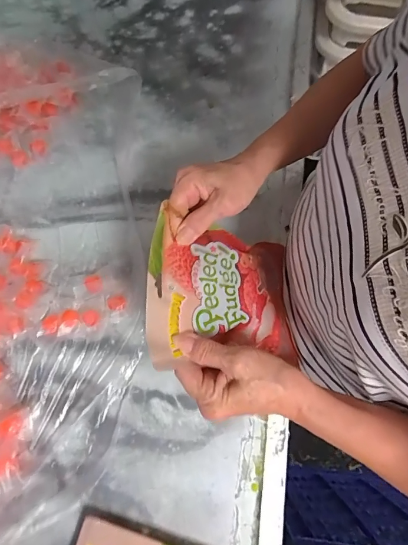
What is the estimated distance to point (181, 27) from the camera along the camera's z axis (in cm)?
56.7

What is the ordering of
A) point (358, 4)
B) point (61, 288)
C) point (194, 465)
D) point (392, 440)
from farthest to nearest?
point (358, 4)
point (61, 288)
point (194, 465)
point (392, 440)

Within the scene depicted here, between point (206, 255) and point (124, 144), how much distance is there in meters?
0.255

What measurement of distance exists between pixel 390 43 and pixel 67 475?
53.6 cm

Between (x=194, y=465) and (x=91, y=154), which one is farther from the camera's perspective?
(x=91, y=154)

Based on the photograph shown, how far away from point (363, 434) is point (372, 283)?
139mm

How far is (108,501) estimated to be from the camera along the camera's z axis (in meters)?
0.406

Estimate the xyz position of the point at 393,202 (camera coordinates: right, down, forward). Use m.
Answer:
(0.132, -0.050, 0.248)

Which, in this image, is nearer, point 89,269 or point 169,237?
point 169,237

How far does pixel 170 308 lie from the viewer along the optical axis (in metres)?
0.327

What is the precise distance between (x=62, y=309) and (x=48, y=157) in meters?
0.226

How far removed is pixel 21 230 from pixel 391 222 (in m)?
0.445

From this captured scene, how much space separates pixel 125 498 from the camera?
40.8 centimetres

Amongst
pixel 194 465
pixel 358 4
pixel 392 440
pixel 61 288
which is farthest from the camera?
pixel 358 4

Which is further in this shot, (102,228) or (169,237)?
(102,228)

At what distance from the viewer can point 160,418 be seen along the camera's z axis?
427mm

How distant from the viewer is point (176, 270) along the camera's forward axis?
338mm

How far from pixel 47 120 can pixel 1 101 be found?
7.2 centimetres

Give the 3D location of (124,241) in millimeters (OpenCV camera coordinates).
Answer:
(-107, -43, 476)

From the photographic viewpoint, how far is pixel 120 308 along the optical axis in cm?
45.1

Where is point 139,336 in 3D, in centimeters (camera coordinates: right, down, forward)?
(-8.0, 7.8, 44.7)

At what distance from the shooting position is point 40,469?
0.409 metres

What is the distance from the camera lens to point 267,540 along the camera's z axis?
0.398m
